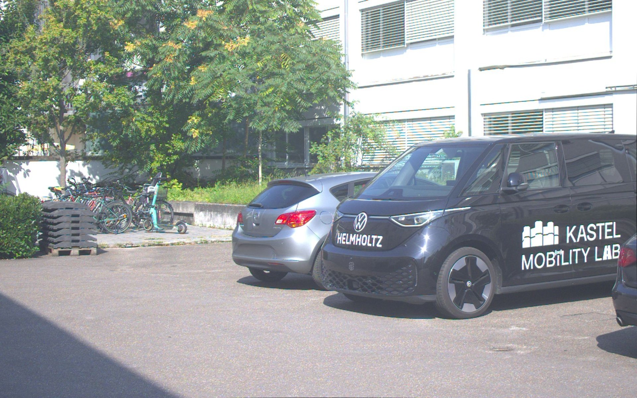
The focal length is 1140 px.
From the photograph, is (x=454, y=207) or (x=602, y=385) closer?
(x=602, y=385)

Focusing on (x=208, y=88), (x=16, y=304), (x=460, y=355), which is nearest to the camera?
(x=460, y=355)

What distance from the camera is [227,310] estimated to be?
41.0 feet

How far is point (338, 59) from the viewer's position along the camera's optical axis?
28650 mm

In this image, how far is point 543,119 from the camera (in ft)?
93.8

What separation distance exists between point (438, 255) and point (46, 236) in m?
10.8

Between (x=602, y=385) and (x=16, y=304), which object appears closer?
(x=602, y=385)

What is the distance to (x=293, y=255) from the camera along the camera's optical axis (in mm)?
13991

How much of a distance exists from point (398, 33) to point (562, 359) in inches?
927

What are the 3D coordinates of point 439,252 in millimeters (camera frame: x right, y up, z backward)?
(1227, -570, -11310)

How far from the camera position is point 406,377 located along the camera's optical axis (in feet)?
28.1

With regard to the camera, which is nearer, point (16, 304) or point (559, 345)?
point (559, 345)

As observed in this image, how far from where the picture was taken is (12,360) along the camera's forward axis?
30.0 ft

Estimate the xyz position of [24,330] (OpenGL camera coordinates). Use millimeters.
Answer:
(-2794, -1284, -10879)

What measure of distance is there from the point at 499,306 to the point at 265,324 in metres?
2.47

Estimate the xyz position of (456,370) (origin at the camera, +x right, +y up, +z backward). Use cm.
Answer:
(109, -136, -888)

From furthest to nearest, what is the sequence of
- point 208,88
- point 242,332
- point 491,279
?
point 208,88 → point 491,279 → point 242,332

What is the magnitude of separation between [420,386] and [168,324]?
382 cm

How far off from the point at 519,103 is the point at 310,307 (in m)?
14.3

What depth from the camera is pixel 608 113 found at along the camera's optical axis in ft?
77.3

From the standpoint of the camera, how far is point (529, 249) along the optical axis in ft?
39.1

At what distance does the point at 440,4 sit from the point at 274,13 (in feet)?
14.3

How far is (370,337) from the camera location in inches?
418
